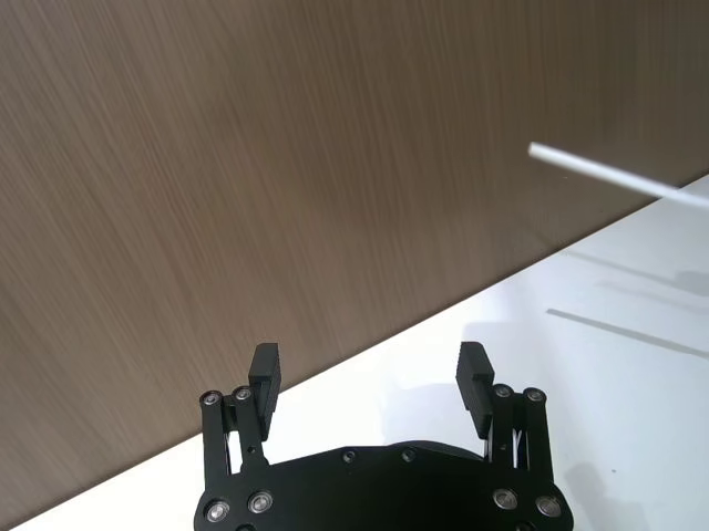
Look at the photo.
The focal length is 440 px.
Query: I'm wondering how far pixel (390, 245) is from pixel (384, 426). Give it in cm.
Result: 16.6 cm
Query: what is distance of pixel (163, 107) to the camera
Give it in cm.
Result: 30.8 cm
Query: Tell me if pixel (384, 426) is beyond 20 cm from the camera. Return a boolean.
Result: true
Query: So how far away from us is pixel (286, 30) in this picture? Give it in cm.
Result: 32.6 cm
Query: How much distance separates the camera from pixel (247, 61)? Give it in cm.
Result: 32.1 cm
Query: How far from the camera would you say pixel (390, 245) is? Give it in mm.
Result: 420 mm
